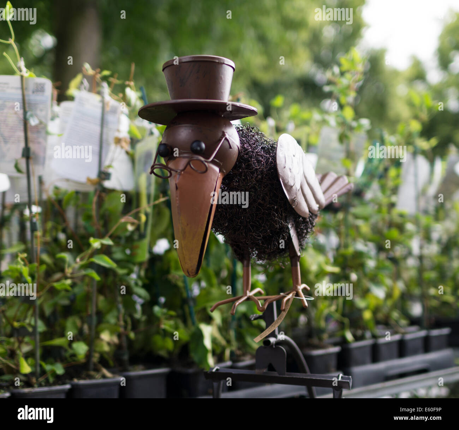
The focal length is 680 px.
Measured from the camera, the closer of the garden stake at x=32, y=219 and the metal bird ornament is the metal bird ornament.
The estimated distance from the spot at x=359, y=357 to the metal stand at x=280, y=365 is 0.6 metres.
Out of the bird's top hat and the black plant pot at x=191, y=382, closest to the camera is the bird's top hat.
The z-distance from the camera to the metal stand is 1.1 metres.
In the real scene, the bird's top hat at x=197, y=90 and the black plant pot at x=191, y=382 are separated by 0.7 metres, point to point.
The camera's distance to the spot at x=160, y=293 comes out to 1.5 metres.
